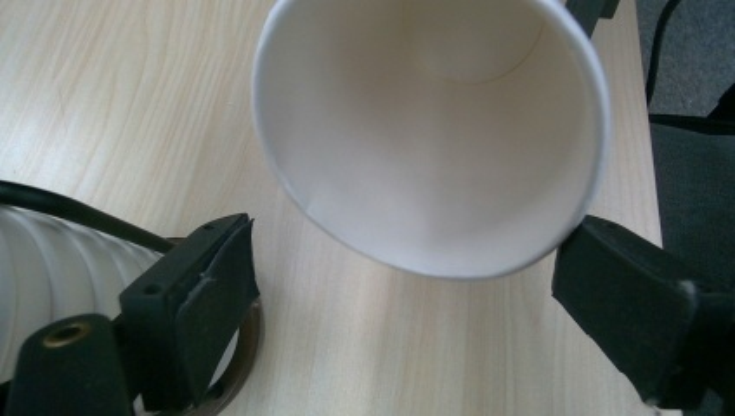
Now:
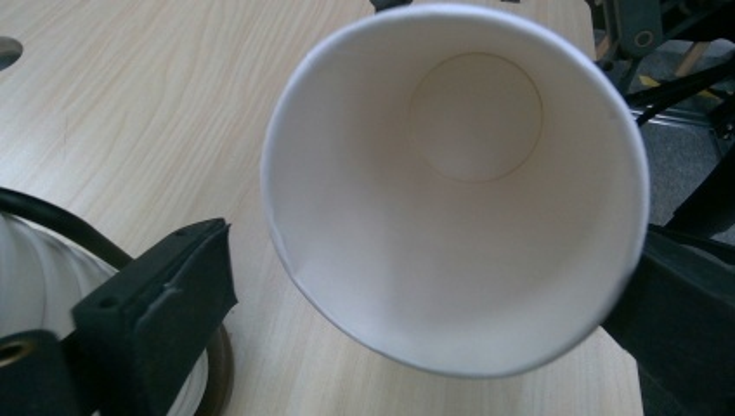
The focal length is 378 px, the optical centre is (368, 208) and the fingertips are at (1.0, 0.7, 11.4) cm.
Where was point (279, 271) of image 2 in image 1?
[294, 215]
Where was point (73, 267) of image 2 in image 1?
[75, 244]
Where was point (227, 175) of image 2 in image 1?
[227, 126]
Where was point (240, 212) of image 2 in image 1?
[245, 161]
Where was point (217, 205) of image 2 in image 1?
[222, 157]
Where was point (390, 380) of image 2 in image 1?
[412, 309]
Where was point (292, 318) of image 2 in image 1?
[311, 260]
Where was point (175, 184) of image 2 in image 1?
[178, 142]
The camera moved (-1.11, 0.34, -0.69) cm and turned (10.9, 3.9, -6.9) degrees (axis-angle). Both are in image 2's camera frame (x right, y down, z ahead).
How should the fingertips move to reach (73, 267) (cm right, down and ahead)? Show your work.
Same point in image 1: (75, 244)
Lens distortion: small
Without the rotation = (75, 244) rotated by (-10.9, -3.9, 6.9) degrees = (15, 282)
Shift in x = 15 - 73 = -58 px
Pixels from centre = 15 - 368 = -353 px
Depth = (focal length × move right - pixels from centre × move ahead) / shift = (378 × (-1.11) - (-353) × (-0.69)) / (-58) = (-419.58 - 243.57) / (-58) = -663.15 / (-58) = 11.4 cm
Right of the camera = (x - centre x) × depth / focal length = (73 - 368) × 11.4 / 378 = -8.9 cm
Down from the camera = (y - centre y) × depth / focal length = (267 - 208) × 11.4 / 378 = 1.8 cm
From the fingertips = (right, down, depth) - fingertips = (-8.9, 1.8, 11.4) - (1.0, 0.7, 11.4) = (-9.9, 1.1, 0.0) cm
Would closing now pinch that exact spot? no
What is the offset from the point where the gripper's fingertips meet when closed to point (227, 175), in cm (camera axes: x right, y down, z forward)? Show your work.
Same point in image 1: (227, 126)
Lens distortion: small
Without the rotation = (227, 126) rotated by (-10.9, -3.9, 6.9) degrees = (208, 180)
Shift in x = 208 - 227 = -19 px
Pixels from centre = 208 - 368 = -160 px
Depth = (focal length × move right - pixels from centre × move ahead) / shift = (378 × (-1.11) - (-160) × (-0.69)) / (-19) = (-419.58 - 110.4) / (-19) = -529.98 / (-19) = 27.9 cm
Right of the camera = (x - centre x) × depth / focal length = (227 - 368) × 27.9 / 378 = -10.4 cm
Down from the camera = (y - centre y) × depth / focal length = (175 - 208) × 27.9 / 378 = -2.4 cm
From the fingertips = (right, down, depth) - fingertips = (-10.4, -2.4, 27.9) - (1.0, 0.7, 11.4) = (-11.4, -3.1, 16.5) cm
Would closing now pinch that exact spot? no
